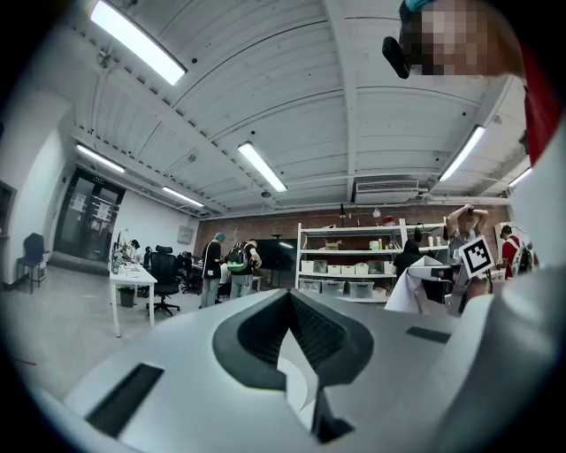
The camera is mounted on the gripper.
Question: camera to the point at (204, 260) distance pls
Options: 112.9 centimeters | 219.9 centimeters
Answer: 219.9 centimeters

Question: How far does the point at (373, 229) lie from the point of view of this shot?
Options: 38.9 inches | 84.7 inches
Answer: 84.7 inches

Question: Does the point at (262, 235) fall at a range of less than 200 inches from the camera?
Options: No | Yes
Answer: Yes

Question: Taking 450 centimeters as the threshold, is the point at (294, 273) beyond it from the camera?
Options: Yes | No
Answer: No

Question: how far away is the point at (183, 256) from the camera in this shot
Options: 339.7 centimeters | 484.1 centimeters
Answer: 339.7 centimeters

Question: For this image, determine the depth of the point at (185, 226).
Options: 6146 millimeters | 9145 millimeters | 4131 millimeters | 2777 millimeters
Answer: 4131 millimeters

